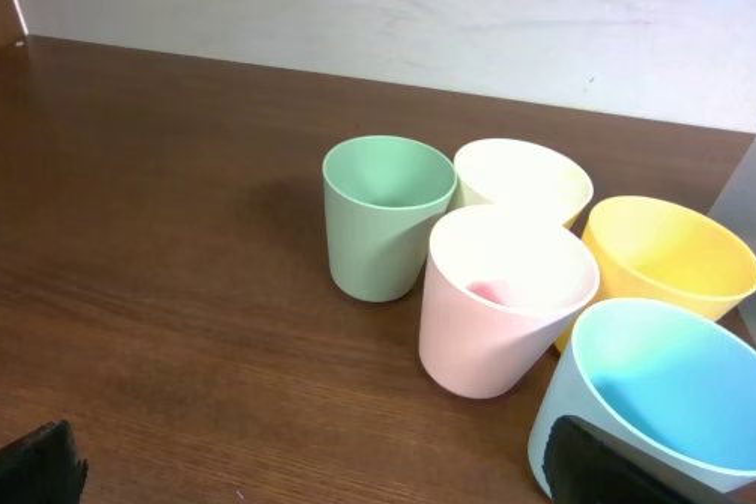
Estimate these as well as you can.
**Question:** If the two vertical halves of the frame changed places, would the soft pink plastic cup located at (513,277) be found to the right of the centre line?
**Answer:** no

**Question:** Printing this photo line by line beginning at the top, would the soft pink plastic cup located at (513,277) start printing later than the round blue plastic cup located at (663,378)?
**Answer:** no

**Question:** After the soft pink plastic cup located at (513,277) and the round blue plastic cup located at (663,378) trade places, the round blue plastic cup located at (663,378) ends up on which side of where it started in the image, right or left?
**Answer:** left

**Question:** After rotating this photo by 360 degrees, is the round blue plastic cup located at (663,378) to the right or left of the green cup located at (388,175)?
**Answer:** right

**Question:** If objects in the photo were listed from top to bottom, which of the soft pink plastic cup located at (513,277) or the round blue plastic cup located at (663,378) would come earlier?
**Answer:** the soft pink plastic cup

